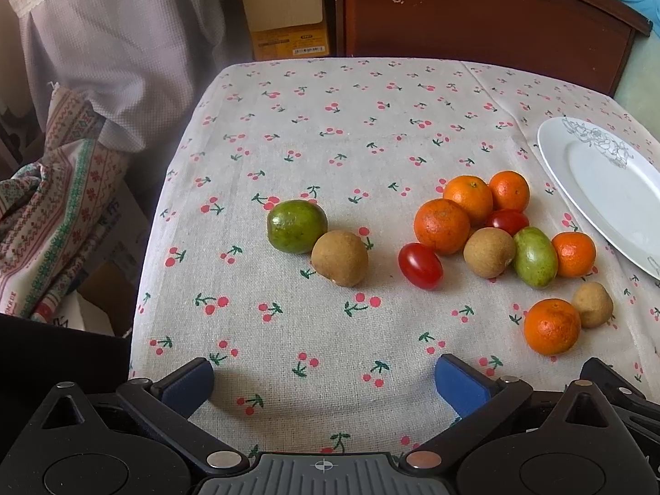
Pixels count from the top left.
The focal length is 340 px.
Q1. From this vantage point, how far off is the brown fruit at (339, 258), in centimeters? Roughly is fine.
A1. Approximately 16 cm

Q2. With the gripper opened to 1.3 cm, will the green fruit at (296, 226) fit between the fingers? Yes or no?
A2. No

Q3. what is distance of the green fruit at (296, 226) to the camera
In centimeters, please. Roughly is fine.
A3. Approximately 17 cm

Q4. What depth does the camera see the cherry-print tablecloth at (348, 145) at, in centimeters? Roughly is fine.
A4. Approximately 24 cm

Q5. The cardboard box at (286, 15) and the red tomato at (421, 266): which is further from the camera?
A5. The cardboard box

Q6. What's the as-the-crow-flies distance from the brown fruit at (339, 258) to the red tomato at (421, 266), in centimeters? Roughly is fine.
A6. Approximately 4 cm

